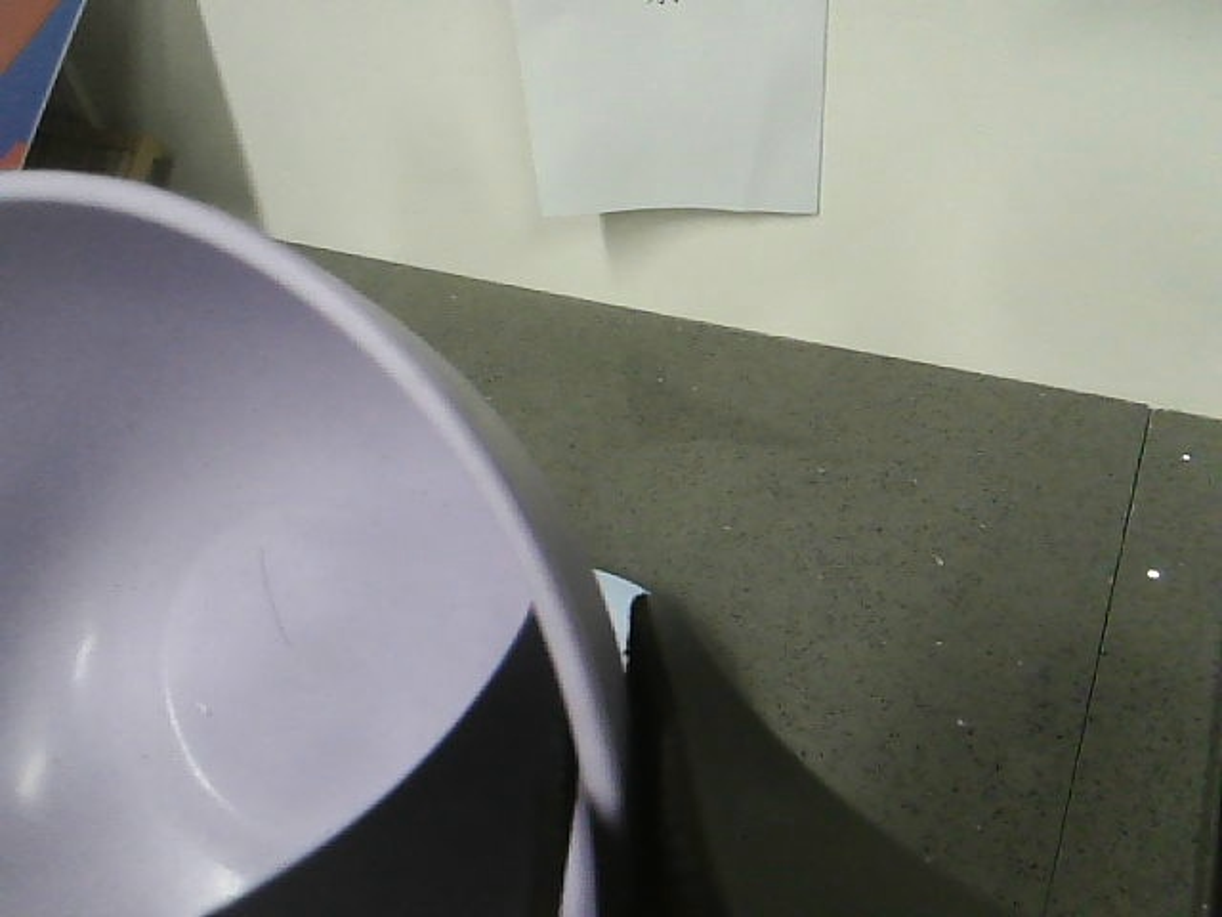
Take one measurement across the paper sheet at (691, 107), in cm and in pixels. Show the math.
Actual span ≈ 20.4 cm
Edges: (527, 107), (820, 107)
Apparent span = 820 - 527 = 293 px
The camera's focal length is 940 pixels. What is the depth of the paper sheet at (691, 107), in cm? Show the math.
Distance from the camera = focal length × actual span / apparent span = 940 × 20.4 / 293 = 65.4 cm
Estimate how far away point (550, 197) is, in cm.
71.7
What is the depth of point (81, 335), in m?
0.13
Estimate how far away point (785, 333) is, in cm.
76.6
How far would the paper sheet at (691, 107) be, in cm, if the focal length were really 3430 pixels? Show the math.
Distance from the camera = focal length × actual span / apparent span = 3430 × 20.4 / 293 = 238.8 cm
